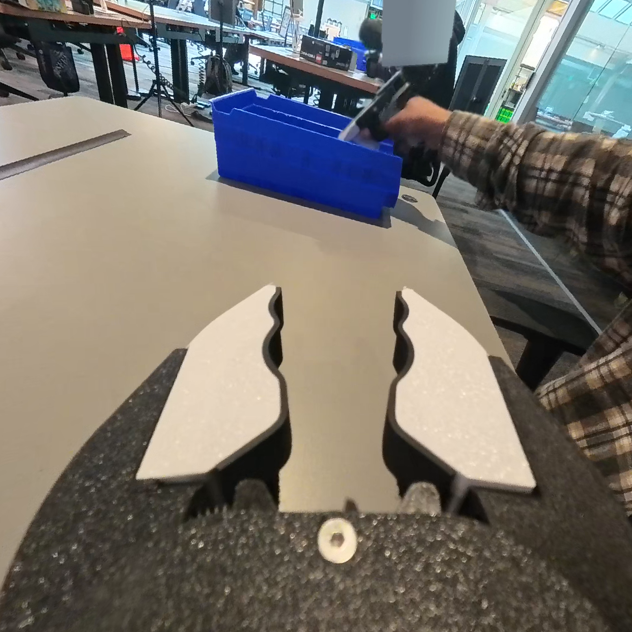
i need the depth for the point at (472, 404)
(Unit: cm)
About 7.4cm

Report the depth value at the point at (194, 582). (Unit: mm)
About 46mm

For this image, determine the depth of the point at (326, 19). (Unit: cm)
About 494.6cm

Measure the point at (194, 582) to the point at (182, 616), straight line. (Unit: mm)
About 4mm

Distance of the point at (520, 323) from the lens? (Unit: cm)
About 46.0cm

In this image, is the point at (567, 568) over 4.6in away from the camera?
Nope

